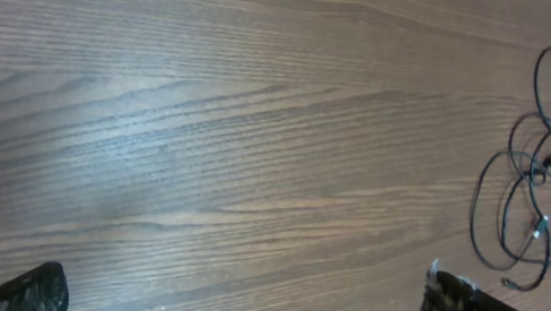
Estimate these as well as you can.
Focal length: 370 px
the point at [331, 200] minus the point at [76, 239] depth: 13.2 centimetres
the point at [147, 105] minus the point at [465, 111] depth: -22.9 centimetres
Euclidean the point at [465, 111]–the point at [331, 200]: 27.1 centimetres
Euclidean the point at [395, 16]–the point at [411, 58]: 5.7 centimetres
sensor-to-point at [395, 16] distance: 47.5 centimetres
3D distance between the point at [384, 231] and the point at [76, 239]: 34.2 centimetres
